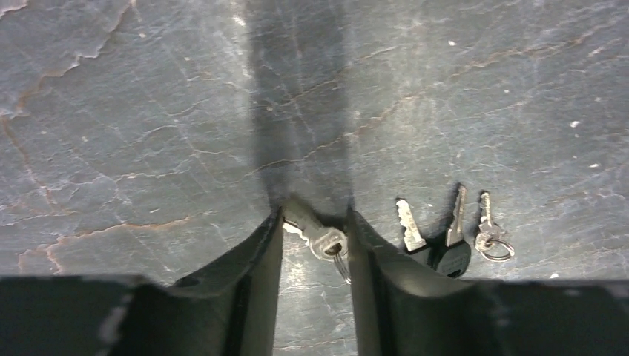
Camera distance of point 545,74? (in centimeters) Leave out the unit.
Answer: 11.4
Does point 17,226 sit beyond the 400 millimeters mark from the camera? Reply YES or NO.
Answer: NO
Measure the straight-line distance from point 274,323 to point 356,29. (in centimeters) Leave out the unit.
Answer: 10.8
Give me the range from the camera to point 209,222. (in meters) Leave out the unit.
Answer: 0.152
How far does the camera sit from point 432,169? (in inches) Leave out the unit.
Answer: 5.4
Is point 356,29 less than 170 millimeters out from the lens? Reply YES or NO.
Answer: YES
